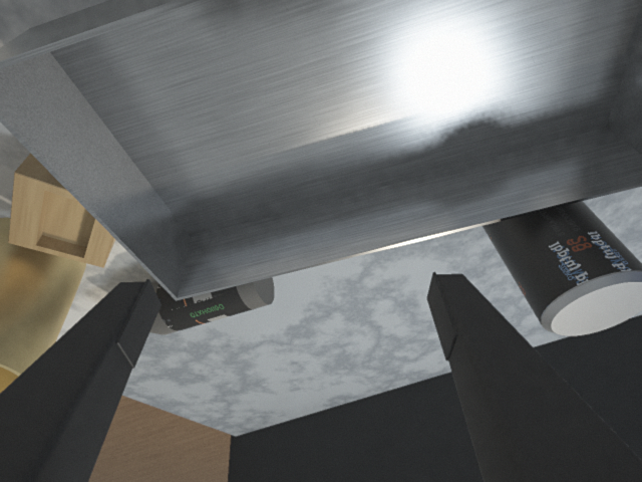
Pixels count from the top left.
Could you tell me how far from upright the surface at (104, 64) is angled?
90 deg
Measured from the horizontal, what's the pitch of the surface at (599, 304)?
0 deg
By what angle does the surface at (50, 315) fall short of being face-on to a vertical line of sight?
89 deg
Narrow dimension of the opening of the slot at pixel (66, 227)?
3 cm
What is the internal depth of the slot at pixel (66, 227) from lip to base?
1 cm
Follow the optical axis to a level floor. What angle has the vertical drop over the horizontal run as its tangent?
44 deg
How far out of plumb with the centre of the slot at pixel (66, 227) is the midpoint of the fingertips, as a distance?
17 cm
